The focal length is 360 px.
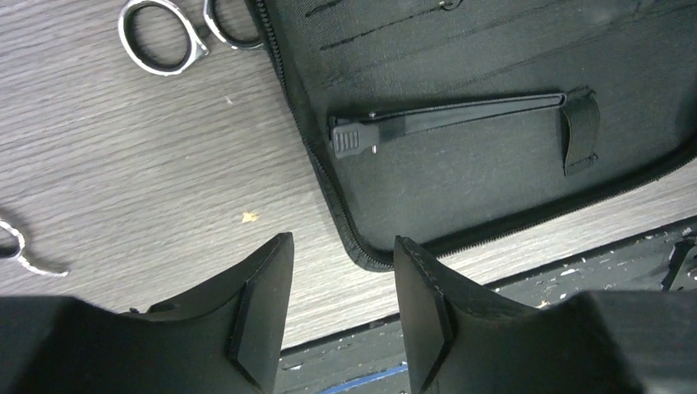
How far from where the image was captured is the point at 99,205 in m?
0.162

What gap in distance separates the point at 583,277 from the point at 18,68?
35.3 centimetres

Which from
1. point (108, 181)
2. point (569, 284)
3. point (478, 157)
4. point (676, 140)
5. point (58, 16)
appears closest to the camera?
point (58, 16)

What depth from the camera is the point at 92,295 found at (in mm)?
190

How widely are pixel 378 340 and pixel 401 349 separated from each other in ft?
0.087

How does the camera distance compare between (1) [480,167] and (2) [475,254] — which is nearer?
(1) [480,167]

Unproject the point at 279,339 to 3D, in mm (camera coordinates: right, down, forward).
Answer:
(-23, 48, 121)

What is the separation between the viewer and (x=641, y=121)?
0.188 metres

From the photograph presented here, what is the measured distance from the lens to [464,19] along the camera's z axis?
14.4 cm

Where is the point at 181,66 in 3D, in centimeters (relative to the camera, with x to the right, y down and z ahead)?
(-6.3, -5.0, 13.3)

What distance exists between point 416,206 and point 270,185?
7.8cm

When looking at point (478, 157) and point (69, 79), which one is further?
point (478, 157)

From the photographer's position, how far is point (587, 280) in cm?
27.8

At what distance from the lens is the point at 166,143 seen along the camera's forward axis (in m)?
0.153

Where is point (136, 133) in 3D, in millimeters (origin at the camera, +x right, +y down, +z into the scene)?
(-89, -27, 148)

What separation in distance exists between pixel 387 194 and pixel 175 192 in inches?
4.07

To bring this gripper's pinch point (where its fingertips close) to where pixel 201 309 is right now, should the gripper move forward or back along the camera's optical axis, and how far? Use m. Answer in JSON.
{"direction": "back", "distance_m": 0.079}

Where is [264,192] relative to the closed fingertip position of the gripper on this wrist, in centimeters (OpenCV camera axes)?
(-3.9, -2.1, 2.7)

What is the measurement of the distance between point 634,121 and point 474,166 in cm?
9.0

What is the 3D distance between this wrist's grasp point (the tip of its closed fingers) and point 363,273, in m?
0.080

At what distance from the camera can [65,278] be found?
18.1cm

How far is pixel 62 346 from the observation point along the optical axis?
34mm

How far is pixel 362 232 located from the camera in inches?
7.70

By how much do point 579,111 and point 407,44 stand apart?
0.317 ft

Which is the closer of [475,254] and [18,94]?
[18,94]

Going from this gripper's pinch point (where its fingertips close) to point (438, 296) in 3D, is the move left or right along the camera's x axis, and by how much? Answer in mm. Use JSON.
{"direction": "right", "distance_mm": 24}

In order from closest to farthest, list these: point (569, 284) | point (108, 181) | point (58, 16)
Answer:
point (58, 16), point (108, 181), point (569, 284)
